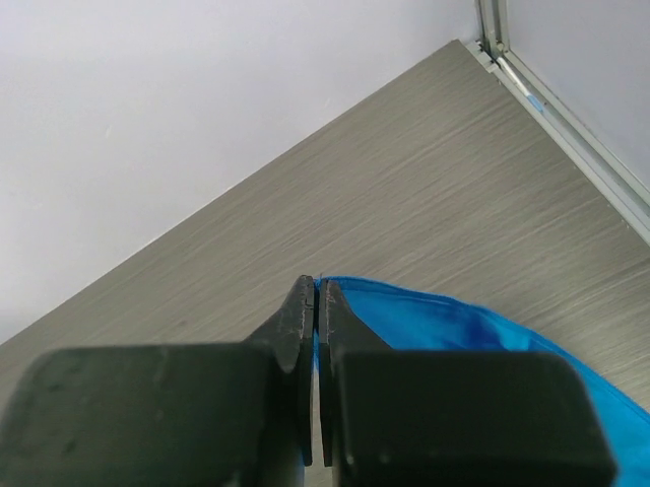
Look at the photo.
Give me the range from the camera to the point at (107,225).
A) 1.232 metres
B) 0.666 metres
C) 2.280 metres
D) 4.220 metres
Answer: B) 0.666 metres
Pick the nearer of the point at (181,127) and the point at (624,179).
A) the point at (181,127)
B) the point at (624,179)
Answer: B) the point at (624,179)
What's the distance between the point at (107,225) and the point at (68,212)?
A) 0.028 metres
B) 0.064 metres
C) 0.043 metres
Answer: B) 0.064 metres
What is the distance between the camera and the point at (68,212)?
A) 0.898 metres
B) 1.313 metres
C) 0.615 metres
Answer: C) 0.615 metres
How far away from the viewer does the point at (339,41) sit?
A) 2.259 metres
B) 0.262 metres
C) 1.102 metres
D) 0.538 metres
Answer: D) 0.538 metres
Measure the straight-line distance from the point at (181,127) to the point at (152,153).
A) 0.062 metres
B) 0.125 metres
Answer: A) 0.062 metres
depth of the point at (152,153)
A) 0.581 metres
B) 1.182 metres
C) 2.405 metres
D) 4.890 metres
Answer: A) 0.581 metres
